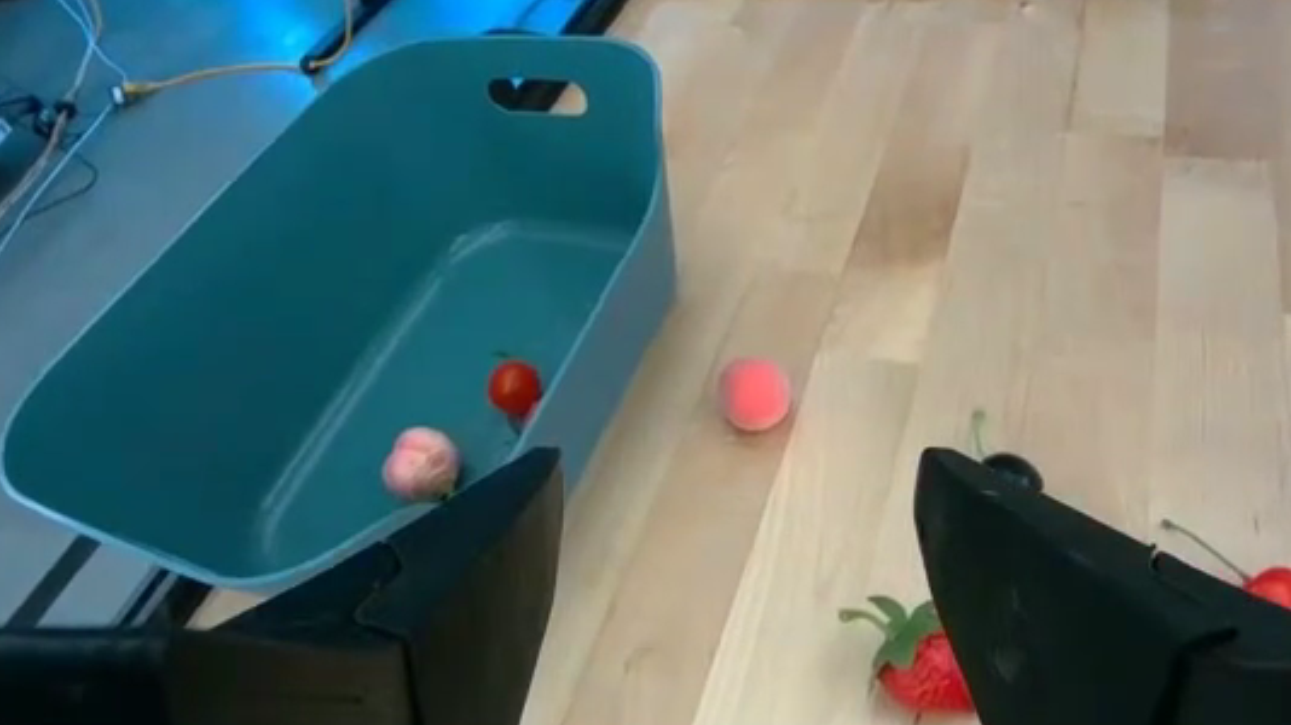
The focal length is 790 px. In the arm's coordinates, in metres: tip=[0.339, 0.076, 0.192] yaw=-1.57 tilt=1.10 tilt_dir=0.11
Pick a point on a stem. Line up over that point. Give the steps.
Stem: at (1171, 525)
Where the gripper would land: below the image
Error right in the image ≈ 0.137 m
Error up in the image ≈ 0.087 m
Image right, in the arm's axes = (cos(yaw), sin(yaw)) = (cos(-1.57), sin(-1.57)) = (0.001, -1.000)
Image up, in the arm's axes = (-sin(yaw), cos(yaw)) = (1.000, 0.001)
Move = error right × image right + error up × image up = 0.137 × (0.001, -1.000) + 0.087 × (1.000, 0.001) = (0.087, -0.137) m
Target = tip + move = (0.339, 0.076) + (0.087, -0.137) = (0.426, -0.061) m
Length of the move = √(0.087² + (-0.137)²) = 0.162 m
Lined up already (within 0.02 m)? 0.162 ≥ 0.02, so no
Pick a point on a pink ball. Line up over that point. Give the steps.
Pink ball: at (755, 385)
Where the gripper would land: below the image
Error right in the image ≈ -0.010 m
Error up in the image ≈ 0.161 m
Image right, in the arm's axes = (cos(yaw), sin(yaw)) = (cos(-1.57), sin(-1.57)) = (0.001, -1.000)
Image up, in the arm's axes = (-sin(yaw), cos(yaw)) = (1.000, 0.001)
Move = error right × image right + error up × image up = -0.010 × (0.001, -1.000) + 0.161 × (1.000, 0.001) = (0.161, 0.010) m
Target = tip + move = (0.339, 0.076) + (0.161, 0.010) = (0.500, 0.086) m
Length of the move = √(0.161² + 0.010²) = 0.161 m
Lined up already (within 0.02 m)? 0.161 ≥ 0.02, so no
